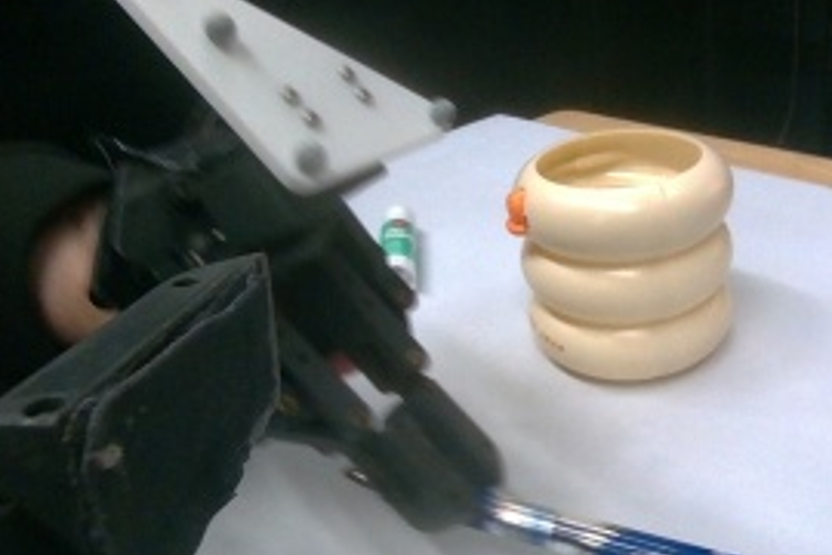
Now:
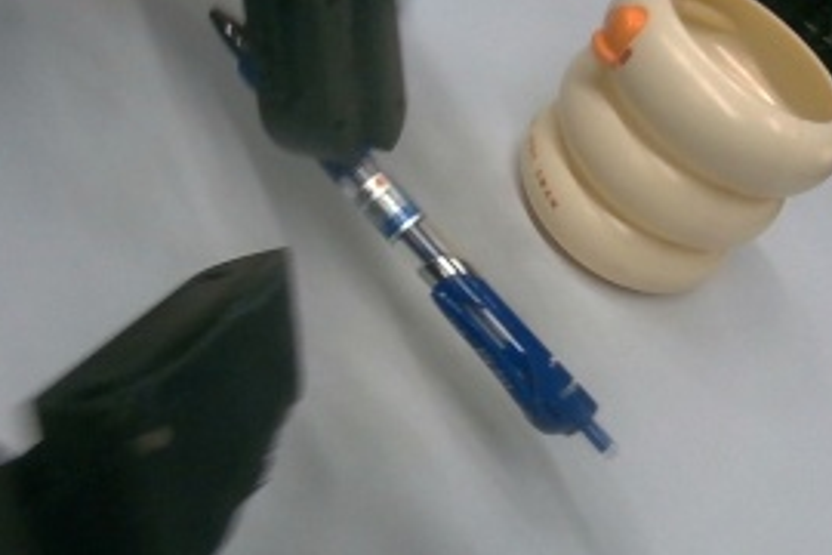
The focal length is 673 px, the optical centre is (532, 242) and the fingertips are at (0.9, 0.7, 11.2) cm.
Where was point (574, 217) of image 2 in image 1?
[583, 348]
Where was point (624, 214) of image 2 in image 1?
[623, 323]
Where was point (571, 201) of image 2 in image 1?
[574, 339]
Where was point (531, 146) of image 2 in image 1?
[532, 321]
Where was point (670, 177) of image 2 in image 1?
[629, 276]
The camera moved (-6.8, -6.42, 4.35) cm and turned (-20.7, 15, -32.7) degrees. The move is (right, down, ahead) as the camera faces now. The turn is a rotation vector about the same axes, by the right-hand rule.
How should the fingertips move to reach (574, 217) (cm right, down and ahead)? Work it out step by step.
Match in image 1: (583, 348)
Lens distortion: small
Without the rotation = (583, 348) rotated by (20.7, -15, 32.7) degrees = (415, 74)
Parallax in x = 415 − 574 = -159 px
Pixels from centre = 415 − 532 = -117 px
Depth = (focal length × move right − pixels from centre × move ahead) / parallax = (673 × (-6.8) − (-117) × 4.35) / (-159) = (-4576.4 − (-508.95)) / (-159) = -4067.45 / (-159) = 25.6 cm
Right of the camera = (x − centre x) × depth / focal length = (574 − 532) × 25.6 / 673 = 1.6 cm
Down from the camera = (y − centre y) × depth / focal length = (217 − 242) × 25.6 / 673 = -1.0 cm
From the fingertips = (right, down, depth) − fingertips = (1.6, -1.0, 25.6) − (0.9, 0.7, 11.2) = (0.7, -1.7, 14.4) cm
Would closing now pinch that exact spot? no
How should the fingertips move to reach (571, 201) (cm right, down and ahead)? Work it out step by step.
Match in image 1: (574, 339)
Lens distortion: small
Without the rotation = (574, 339) rotated by (20.7, -15, 32.7) degrees = (412, 61)
Parallax in x = 412 − 571 = -159 px
Pixels from centre = 412 − 532 = -120 px
Depth = (focal length × move right − pixels from centre × move ahead) / parallax = (673 × (-6.8) − (-120) × 4.35) / (-159) = (-4576.4 − (-522)) / (-159) = -4054.4 / (-159) = 25.5 cm
Right of the camera = (x − centre x) × depth / focal length = (571 − 532) × 25.5 / 673 = 1.5 cm
Down from the camera = (y − centre y) × depth / focal length = (201 − 242) × 25.5 / 673 = -1.6 cm
From the fingertips = (right, down, depth) − fingertips = (1.5, -1.6, 25.5) − (0.9, 0.7, 11.2) = (0.6, -2.3, 14.3) cm
Would closing now pinch that exact spot? no
